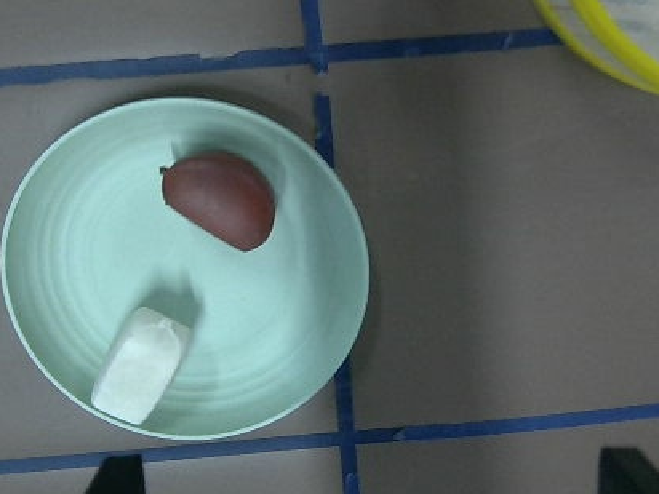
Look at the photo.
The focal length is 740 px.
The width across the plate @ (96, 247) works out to 20.1 cm.
